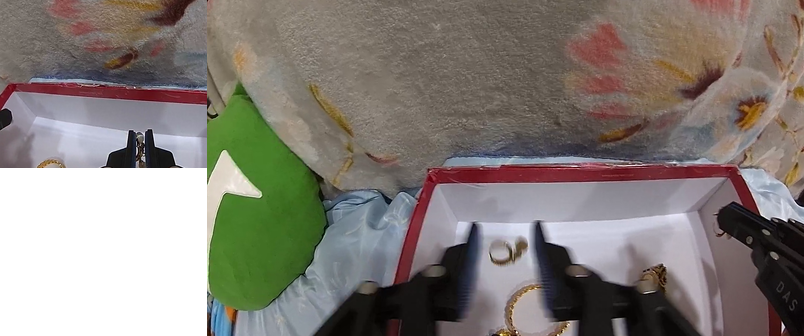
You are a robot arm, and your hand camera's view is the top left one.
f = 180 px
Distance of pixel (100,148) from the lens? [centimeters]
24.4 centimeters
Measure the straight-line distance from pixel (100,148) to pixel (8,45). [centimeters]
22.0 centimeters
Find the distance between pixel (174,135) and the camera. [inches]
8.6 inches
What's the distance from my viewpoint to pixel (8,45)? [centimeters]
27.0 centimeters
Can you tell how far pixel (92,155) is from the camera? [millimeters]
240 millimeters
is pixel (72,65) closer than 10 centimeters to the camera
no
